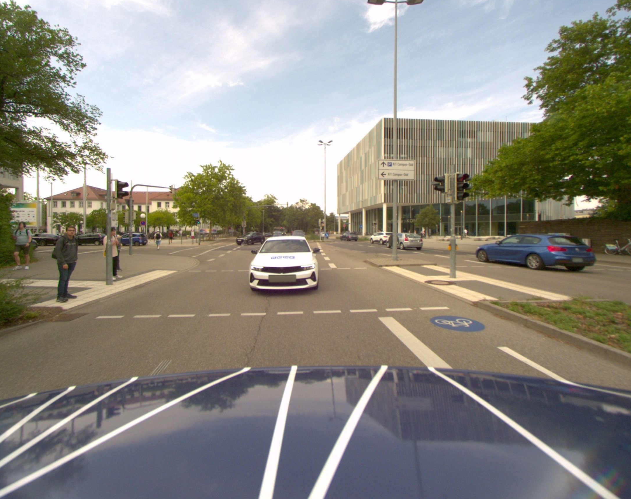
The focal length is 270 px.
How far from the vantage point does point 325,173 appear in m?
38.1

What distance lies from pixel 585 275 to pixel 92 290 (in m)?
16.8

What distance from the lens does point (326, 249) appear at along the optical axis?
22033 mm

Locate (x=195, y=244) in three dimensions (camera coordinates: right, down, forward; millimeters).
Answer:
(-15241, -698, 32453)

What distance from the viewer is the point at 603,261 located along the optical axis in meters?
9.33

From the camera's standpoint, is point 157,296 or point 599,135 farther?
point 599,135

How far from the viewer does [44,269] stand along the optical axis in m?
10.3

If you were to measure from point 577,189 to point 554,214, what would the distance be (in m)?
62.0

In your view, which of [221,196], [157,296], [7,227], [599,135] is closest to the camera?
[157,296]

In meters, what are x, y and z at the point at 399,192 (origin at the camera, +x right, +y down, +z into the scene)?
(19.24, -13.42, 63.45)

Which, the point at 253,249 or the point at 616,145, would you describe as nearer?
the point at 616,145

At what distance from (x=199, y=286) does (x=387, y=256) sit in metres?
11.5

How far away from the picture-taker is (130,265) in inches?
488

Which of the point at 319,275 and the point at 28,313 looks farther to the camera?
the point at 319,275

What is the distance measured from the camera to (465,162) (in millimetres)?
65476

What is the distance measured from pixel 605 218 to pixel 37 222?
182 feet

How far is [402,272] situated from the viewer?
10439 millimetres

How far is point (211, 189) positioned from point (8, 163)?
23.2m

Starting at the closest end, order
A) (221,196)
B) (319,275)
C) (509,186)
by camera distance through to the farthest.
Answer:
(319,275) < (509,186) < (221,196)

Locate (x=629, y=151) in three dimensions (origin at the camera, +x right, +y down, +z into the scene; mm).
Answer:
(14218, -4536, 13092)

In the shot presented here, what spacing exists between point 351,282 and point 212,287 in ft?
14.4

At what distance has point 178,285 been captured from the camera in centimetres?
850

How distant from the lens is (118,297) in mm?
6840
